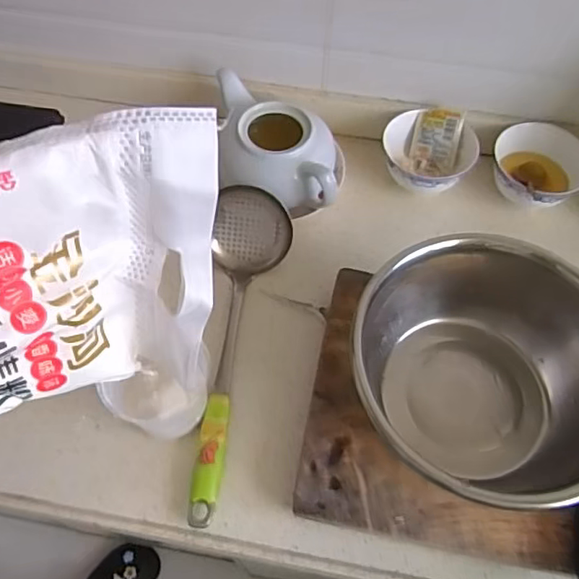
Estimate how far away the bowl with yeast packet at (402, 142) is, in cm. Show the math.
Opposite edges: (382, 148), (480, 148)
Physical size: about 12.1 cm
Size in the image = 480 - 382 = 98 px
Focal length: about 560 px
Distance from the camera = focal length * physical size / size in the image = 560 * 12.1 / 98 = 69.1 cm
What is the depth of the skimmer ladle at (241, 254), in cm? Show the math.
Opposite edges: (259, 189), (204, 527)
Physical size: about 34.6 cm
Size in the image = sqrt((259 - 204)^2 + (527 - 189)^2) = 342 px
Distance from the camera = focal length * physical size / size in the image = 560 * 34.6 / 342 = 56.7 cm
